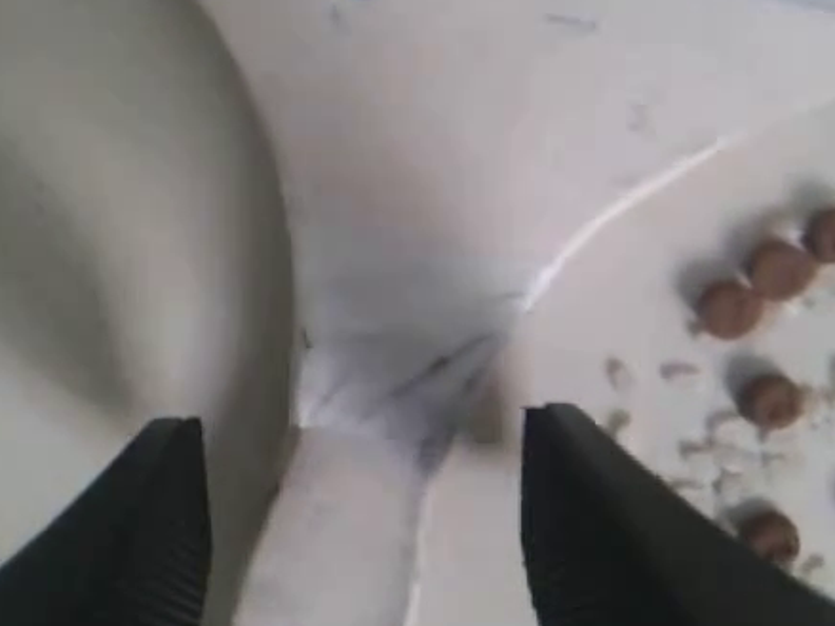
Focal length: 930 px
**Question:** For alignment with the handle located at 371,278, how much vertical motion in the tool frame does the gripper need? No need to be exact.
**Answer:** up 26 millimetres

